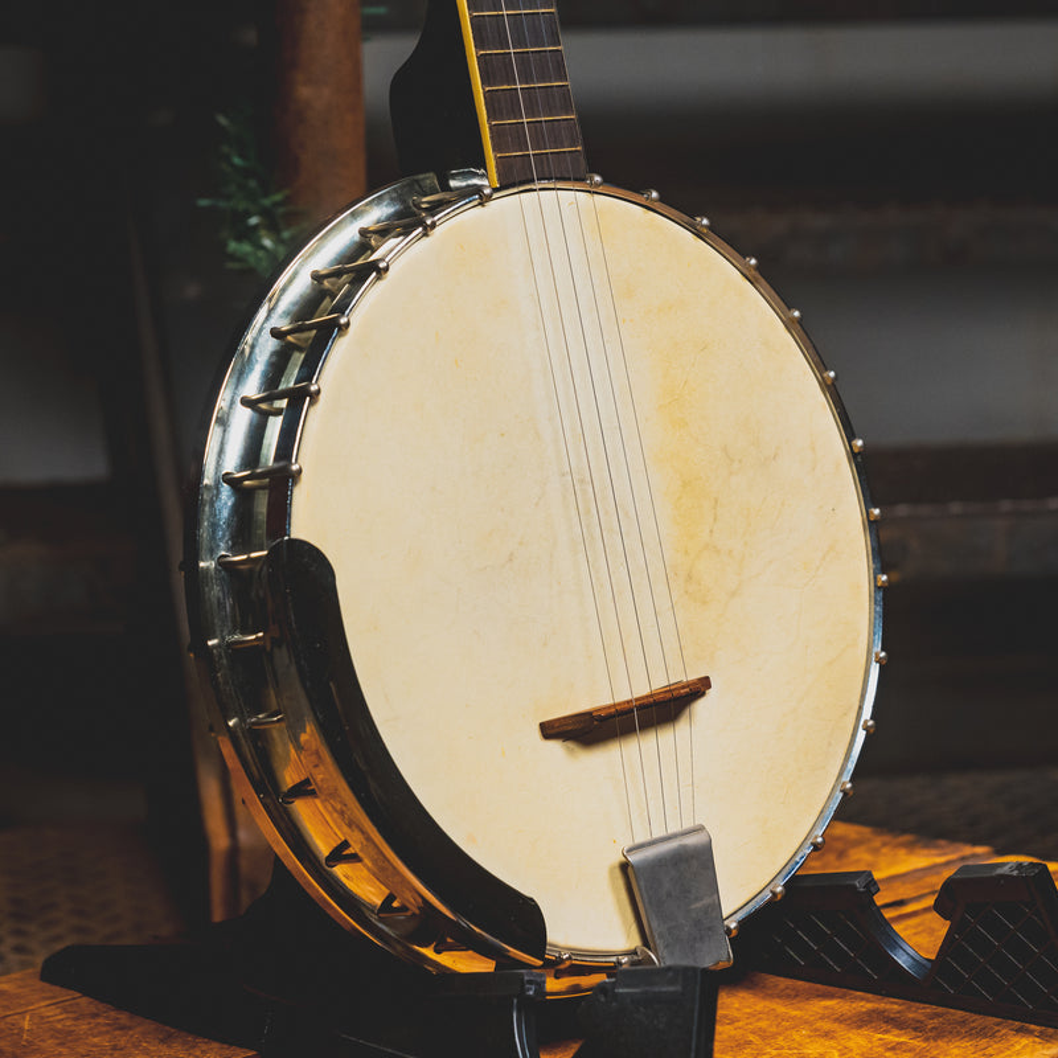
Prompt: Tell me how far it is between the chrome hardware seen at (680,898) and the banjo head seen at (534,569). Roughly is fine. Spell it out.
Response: one hundred twenty-six millimetres

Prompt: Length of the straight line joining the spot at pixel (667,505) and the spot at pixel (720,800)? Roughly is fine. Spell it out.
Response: one hundred eleven millimetres

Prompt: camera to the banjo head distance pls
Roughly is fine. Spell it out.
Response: six hundred eighty-six millimetres

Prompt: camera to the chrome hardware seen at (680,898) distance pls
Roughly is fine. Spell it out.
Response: six hundred eighty-four millimetres

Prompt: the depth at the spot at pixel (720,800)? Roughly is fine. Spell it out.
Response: seven hundred seventeen millimetres

